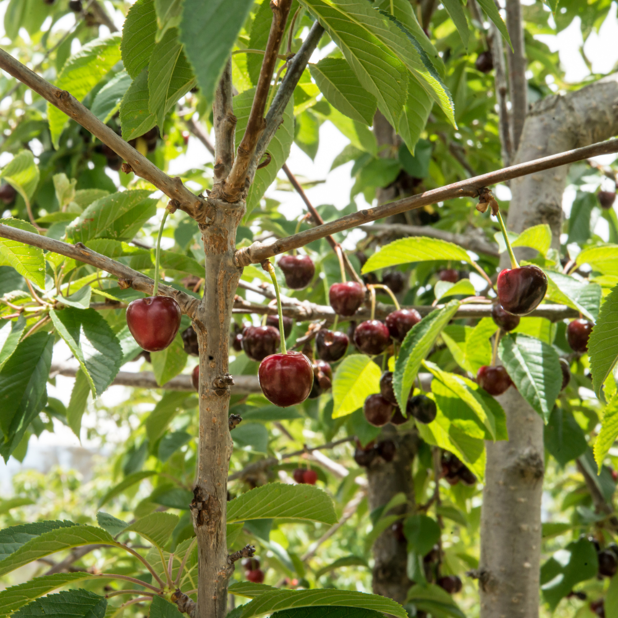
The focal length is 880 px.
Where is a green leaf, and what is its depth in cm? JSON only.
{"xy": [274, 144], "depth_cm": 46.1}
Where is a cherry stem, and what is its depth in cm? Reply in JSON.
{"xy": [279, 306], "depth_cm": 37.8}
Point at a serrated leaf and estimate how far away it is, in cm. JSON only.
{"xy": [83, 76], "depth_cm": 56.7}
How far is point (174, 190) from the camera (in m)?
0.343
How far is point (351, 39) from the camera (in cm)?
36.1
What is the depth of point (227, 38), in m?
0.272
